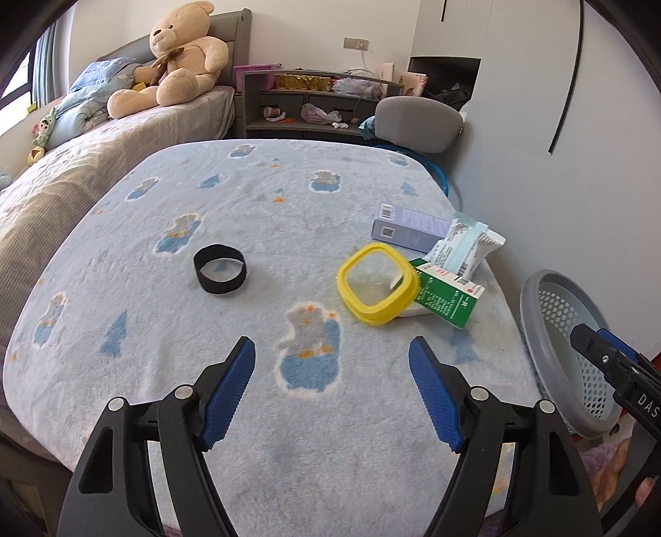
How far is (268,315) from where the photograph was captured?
0.734 feet

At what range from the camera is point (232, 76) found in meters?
1.12

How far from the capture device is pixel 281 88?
131.2 centimetres

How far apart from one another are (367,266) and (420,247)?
0.263ft

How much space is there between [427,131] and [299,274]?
89.0 centimetres

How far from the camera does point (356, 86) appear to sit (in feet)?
4.08

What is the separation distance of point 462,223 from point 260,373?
0.894 ft

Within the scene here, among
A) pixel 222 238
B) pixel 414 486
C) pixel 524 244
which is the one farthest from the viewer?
pixel 524 244

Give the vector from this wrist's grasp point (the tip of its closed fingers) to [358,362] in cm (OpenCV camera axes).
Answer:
(2.2, 3.2, 7.2)

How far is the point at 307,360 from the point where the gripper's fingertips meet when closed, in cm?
7.7

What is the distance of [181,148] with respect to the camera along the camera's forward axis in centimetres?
50.1

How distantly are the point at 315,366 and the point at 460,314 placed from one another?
130 mm

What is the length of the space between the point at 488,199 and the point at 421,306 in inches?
28.59

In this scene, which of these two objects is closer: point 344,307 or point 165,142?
point 344,307

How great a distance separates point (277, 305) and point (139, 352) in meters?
0.14

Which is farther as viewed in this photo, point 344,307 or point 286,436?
point 344,307

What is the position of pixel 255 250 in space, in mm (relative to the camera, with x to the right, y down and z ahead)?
(-87, -35, 277)

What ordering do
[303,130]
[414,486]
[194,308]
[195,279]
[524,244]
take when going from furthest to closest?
[303,130], [524,244], [195,279], [194,308], [414,486]

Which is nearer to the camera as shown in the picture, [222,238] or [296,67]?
[222,238]

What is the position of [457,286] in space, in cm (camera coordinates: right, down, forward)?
(11.2, 0.4, 20.8)

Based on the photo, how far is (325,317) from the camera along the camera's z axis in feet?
0.75

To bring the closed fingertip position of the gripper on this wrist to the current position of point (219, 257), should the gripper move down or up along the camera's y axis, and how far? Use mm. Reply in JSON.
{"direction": "up", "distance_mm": 62}

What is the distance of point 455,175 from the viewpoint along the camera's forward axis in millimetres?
919

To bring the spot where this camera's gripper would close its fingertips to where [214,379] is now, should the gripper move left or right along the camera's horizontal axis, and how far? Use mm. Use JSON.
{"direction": "left", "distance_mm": 43}

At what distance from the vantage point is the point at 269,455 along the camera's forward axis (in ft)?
0.47

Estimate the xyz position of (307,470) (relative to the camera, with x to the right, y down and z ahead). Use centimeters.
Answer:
(-1.7, 13.0, 14.0)

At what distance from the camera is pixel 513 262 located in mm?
600
